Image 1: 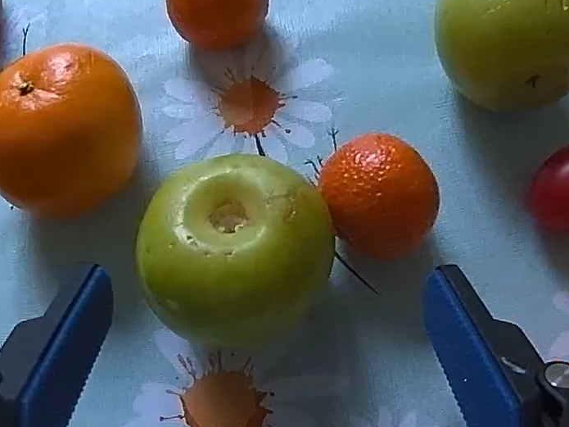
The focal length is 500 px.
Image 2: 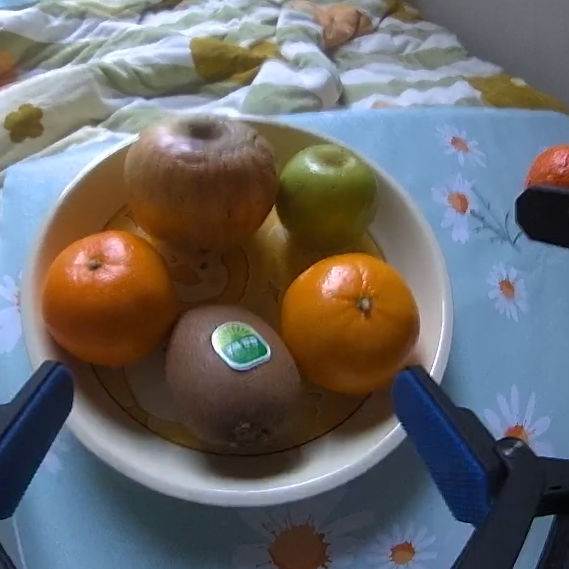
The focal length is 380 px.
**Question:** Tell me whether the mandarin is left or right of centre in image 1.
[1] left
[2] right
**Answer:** 2

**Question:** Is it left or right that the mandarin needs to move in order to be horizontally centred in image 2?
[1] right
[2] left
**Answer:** 1

